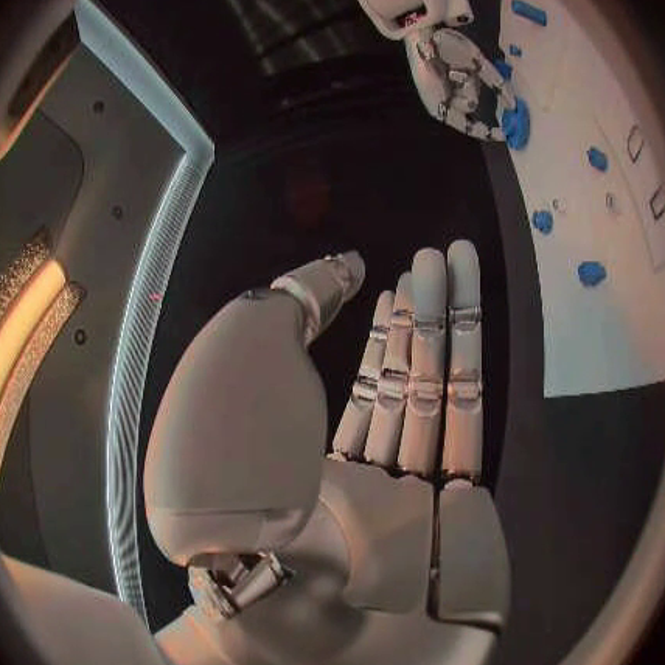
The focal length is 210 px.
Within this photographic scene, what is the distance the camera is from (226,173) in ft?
3.652

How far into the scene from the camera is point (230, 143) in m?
1.233

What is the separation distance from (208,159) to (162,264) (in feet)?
2.568

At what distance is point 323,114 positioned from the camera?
0.968m

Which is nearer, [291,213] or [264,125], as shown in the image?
[291,213]

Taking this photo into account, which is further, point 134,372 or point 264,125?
point 264,125

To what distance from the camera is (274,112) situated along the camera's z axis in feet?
3.803

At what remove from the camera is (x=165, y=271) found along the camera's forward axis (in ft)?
3.257

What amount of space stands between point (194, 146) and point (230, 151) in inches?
10.84

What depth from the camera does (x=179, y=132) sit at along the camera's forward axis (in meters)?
0.926

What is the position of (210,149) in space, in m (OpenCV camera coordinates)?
(-0.912, -1.123, 1.196)

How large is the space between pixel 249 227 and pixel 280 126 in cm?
68.8

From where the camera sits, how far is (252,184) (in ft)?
3.194

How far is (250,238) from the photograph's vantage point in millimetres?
859

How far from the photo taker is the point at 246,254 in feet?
2.766

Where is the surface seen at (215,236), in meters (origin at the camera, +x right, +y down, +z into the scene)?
(-0.614, -0.408, 0.956)

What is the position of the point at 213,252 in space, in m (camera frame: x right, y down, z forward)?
(-0.597, -0.328, 0.926)

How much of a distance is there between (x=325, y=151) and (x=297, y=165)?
0.146 metres

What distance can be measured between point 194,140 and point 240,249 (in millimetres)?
990

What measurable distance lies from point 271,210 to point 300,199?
0.148 meters
